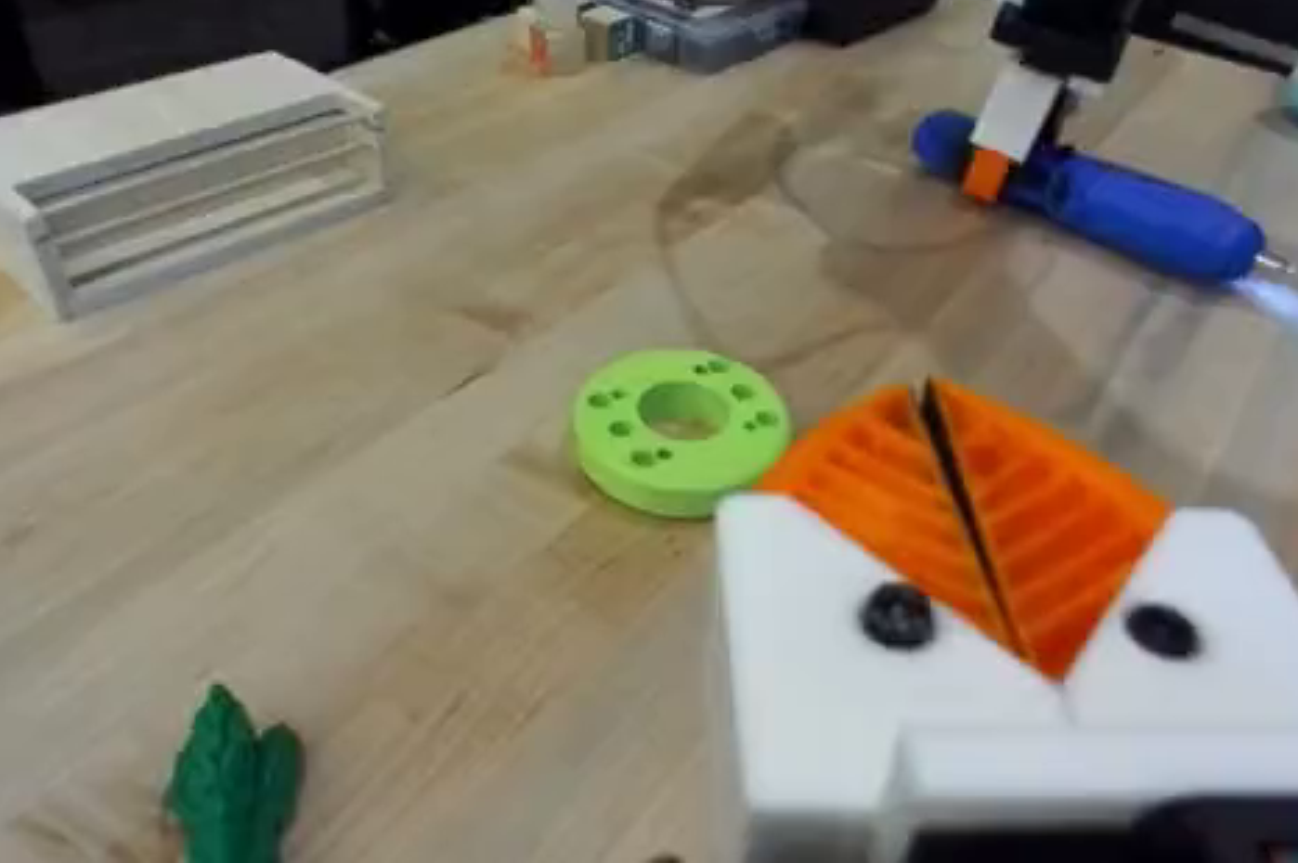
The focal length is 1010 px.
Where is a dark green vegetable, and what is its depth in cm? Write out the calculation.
Pixel: (229, 775)
Edges: (174, 765), (296, 797)
Size in the image = sqrt((296 - 174)**2 + (797 - 765)**2) = 126 px
True size ~ 3.3 cm
Depth = focal length * true size / size in the image = 1010 * 3.3 / 126 = 26.5 cm
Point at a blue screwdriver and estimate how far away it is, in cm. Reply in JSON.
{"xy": [1132, 201], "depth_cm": 57.0}
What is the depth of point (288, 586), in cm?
35.2
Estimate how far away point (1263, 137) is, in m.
0.733
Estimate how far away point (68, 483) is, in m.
0.382
